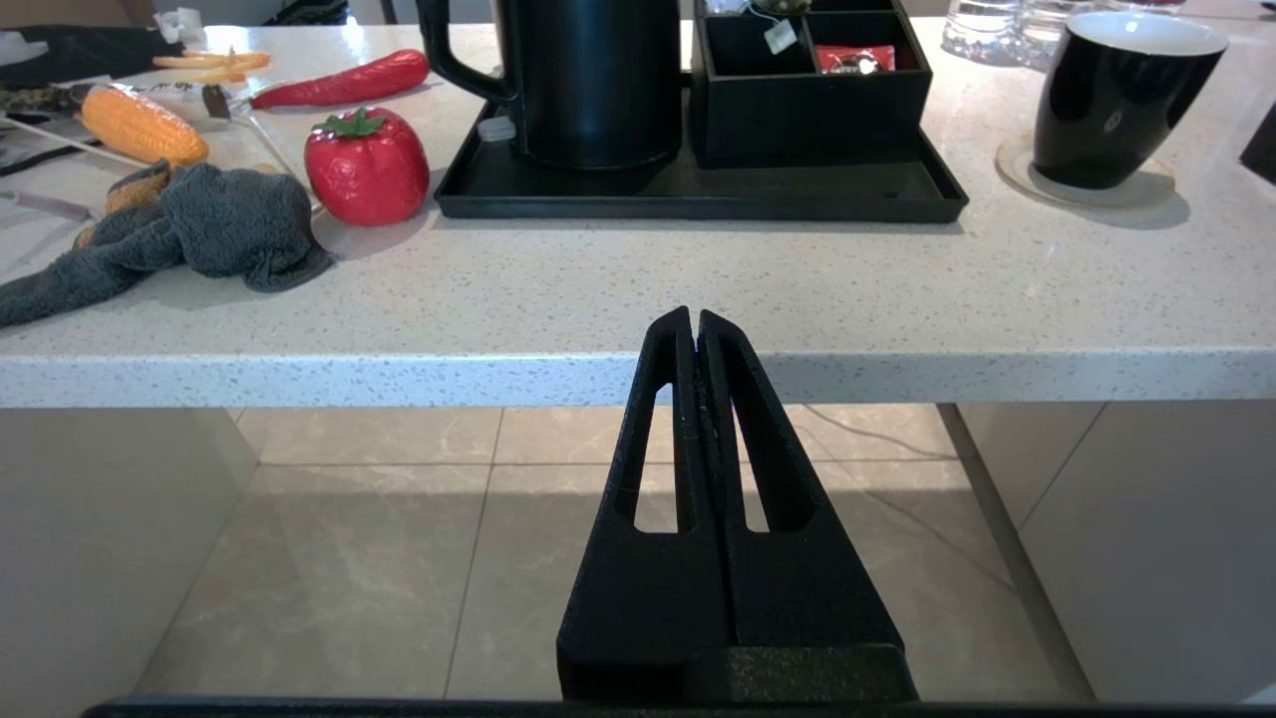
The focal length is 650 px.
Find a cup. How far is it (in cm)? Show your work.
Pixel: (1120, 96)
Edge pixels: (1047, 74), (1179, 121)
Size in the image = √((1179 - 1047)² + (121 - 74)²) = 140 px
Real size ≈ 8.8 cm
Distance from the camera = focal length · real size / size in the image = 650 · 8.8 / 140 = 40.9 cm
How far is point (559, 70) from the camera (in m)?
0.45
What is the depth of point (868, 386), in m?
0.36
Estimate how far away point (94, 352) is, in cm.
34.8
